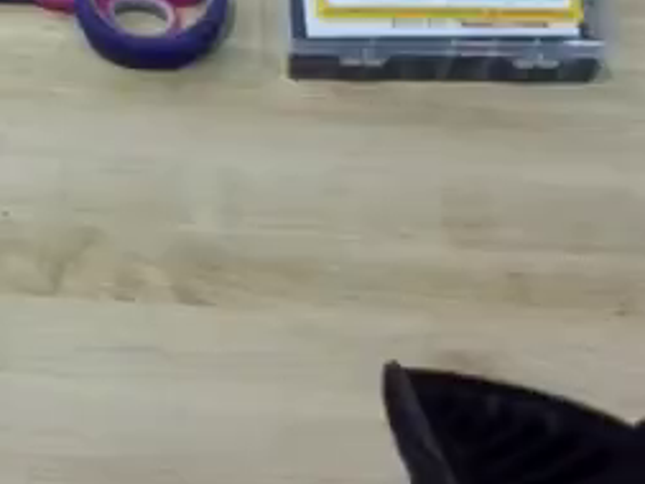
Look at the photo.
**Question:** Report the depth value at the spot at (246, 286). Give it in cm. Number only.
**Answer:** 51.2

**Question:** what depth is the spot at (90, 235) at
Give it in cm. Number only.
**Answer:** 51.4

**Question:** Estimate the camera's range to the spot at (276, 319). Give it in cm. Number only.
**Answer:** 50.4

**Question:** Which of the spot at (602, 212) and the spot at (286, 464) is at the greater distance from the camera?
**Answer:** spot at (602, 212)

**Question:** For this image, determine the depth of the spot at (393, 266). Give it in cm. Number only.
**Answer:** 53.1

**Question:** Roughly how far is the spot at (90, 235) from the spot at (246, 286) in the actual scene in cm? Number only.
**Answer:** 9.3

